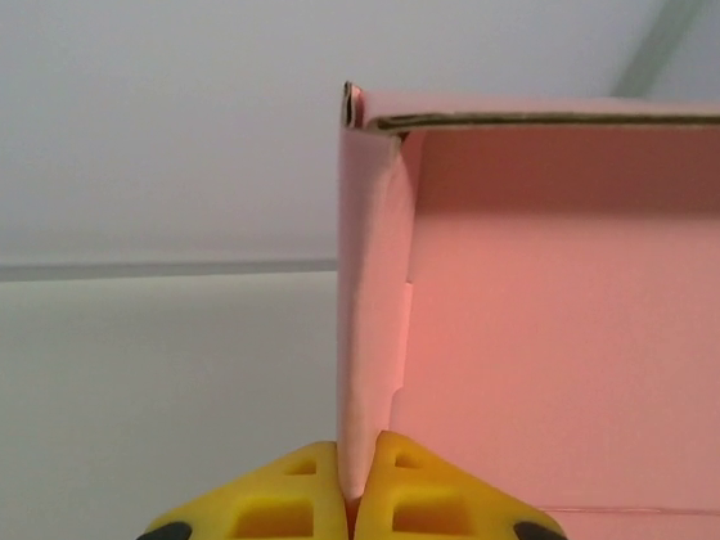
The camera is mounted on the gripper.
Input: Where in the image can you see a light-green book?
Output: I can't answer that: there isn't a light-green book in the photo.
